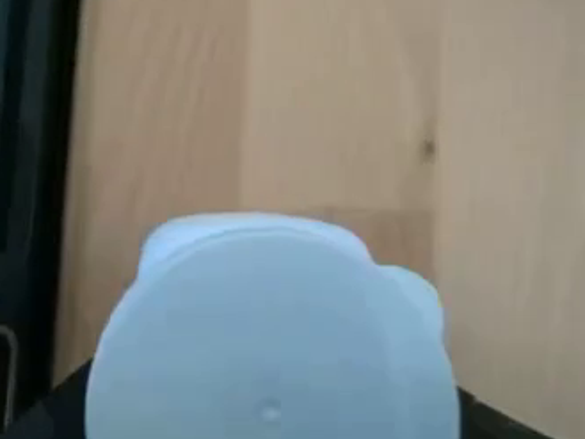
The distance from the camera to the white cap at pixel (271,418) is 6.4 cm.
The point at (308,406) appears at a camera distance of 6.5 cm.
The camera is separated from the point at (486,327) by 13.6 cm.
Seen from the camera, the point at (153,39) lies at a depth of 15.6 cm.
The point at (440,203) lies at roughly 14.2 cm from the camera.
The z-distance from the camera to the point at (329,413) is 6.5 cm.
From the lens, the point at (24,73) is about 15.6 cm away.
